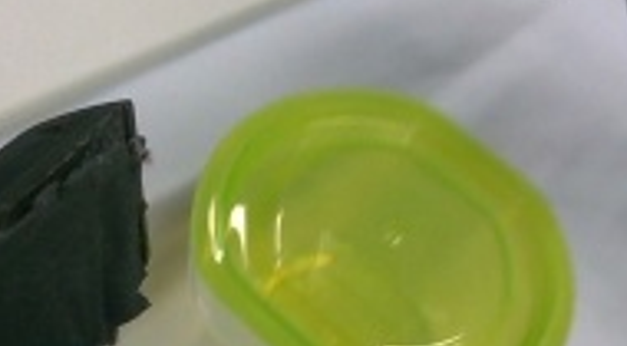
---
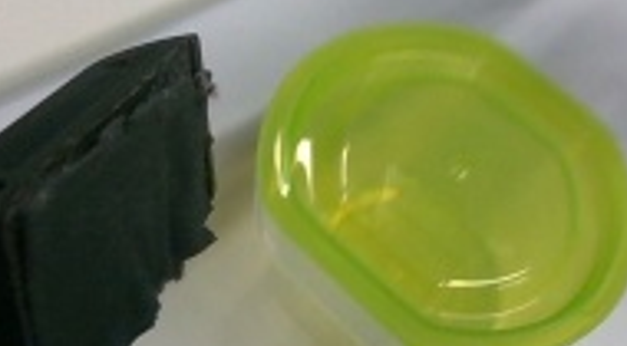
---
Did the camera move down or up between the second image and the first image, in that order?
up

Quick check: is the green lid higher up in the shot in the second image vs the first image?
yes

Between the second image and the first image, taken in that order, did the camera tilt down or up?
up

